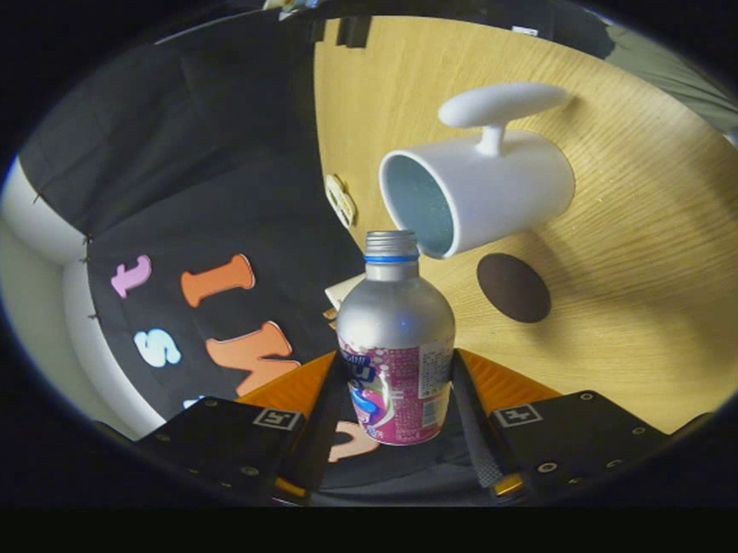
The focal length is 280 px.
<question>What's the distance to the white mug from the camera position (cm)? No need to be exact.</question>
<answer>about 10 cm</answer>
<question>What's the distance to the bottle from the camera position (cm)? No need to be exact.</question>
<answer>about 12 cm</answer>
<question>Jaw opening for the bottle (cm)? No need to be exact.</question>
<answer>about 5 cm</answer>
